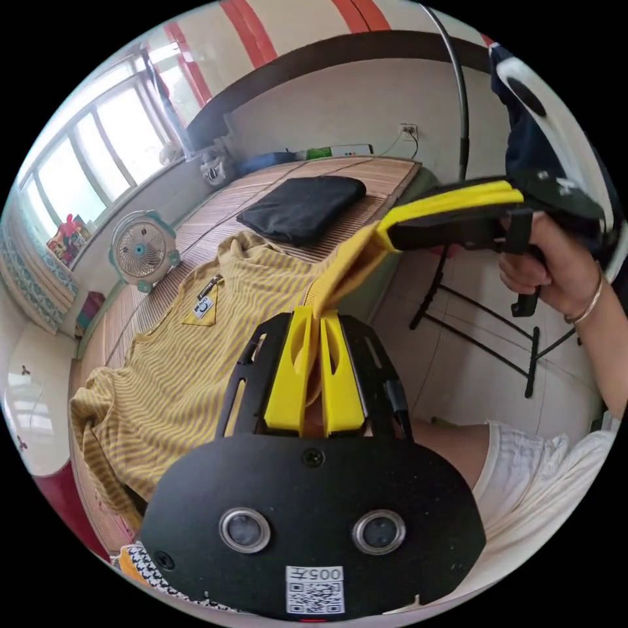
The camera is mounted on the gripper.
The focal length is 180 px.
range the spot at pixel column 402, row 353 to the spot at pixel column 458, row 294 (millimetres): 571
the spot at pixel column 402, row 353 camera range (millimetres): 910
the spot at pixel column 222, row 224 depth estimate (millimetres): 834
